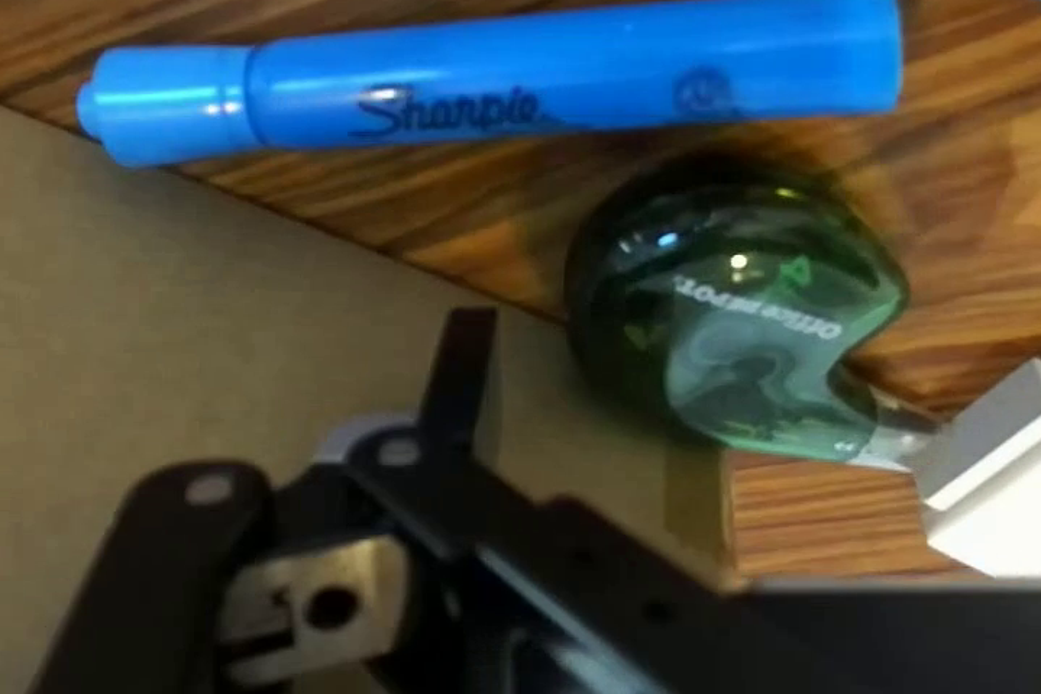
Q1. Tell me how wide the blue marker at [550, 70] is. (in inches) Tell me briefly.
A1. Side to side, the width of the blue marker at [550, 70] is about 0.7 inches.

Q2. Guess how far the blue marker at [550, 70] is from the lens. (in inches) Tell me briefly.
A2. The distance from the camera to the blue marker at [550, 70] is 5.8 inches.

